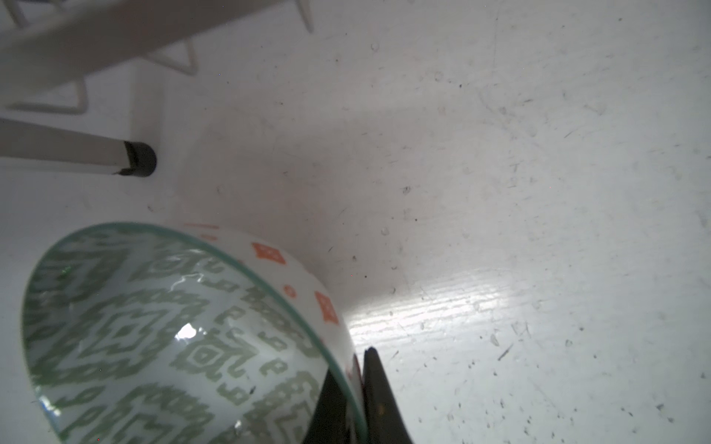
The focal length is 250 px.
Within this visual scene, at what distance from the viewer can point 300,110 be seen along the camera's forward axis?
0.114 meters

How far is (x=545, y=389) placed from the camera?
0.131m

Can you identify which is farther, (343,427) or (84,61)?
(84,61)

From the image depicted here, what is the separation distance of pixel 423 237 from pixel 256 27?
11.6 cm

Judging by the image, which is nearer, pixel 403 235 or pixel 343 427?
pixel 343 427

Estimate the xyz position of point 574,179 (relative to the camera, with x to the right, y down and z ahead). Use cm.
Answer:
(10.2, -1.6, 11.5)

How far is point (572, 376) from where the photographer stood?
0.129 m

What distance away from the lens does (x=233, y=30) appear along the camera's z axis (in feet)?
0.361

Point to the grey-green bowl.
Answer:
[173,334]

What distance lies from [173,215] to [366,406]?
118 mm

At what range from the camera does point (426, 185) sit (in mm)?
118

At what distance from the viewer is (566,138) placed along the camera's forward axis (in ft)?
0.371

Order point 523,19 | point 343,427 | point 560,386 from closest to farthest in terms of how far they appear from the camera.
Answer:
point 343,427 < point 523,19 < point 560,386

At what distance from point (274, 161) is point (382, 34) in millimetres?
71

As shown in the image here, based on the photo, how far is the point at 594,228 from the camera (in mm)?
118

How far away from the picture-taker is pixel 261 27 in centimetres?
11.0

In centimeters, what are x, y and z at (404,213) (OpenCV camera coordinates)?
(2.4, -0.1, 12.0)

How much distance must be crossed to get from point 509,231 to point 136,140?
0.182 metres
